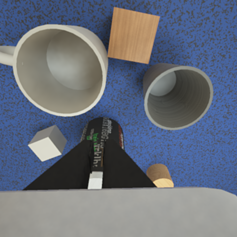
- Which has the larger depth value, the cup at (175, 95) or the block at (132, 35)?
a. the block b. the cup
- b.
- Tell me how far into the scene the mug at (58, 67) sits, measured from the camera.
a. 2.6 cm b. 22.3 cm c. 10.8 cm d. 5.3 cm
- b.
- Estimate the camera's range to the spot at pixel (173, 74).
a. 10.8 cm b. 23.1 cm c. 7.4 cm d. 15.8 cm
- b.
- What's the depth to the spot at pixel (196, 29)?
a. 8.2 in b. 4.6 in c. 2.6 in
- a.
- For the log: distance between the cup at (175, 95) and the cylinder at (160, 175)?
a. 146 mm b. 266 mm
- a.
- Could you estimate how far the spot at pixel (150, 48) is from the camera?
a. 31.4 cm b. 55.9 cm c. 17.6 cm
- c.
